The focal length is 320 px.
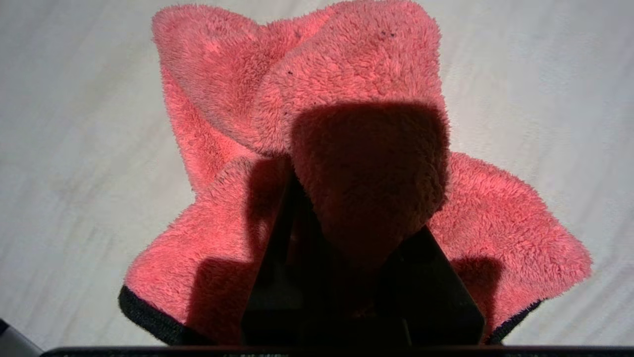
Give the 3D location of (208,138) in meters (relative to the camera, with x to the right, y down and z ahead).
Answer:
(-0.044, -0.017, 0.127)

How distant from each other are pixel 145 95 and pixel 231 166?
0.200 ft

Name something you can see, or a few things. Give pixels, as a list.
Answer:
- cloth (346, 64)

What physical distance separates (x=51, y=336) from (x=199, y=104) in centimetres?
14.4

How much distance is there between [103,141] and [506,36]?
0.621ft

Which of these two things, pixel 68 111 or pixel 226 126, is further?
pixel 68 111

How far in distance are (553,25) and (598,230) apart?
0.093 meters

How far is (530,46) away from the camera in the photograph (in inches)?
5.47

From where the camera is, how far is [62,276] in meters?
0.153

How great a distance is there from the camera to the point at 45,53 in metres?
0.150

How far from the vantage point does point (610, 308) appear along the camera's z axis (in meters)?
0.142

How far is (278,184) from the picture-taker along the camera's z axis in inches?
4.77

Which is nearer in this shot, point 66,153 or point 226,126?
point 226,126

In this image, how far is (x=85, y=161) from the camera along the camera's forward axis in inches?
5.90

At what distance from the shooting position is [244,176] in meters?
0.121

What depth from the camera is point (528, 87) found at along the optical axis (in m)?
0.140

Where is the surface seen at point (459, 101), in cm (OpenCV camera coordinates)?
(6.3, -3.5, 14.2)
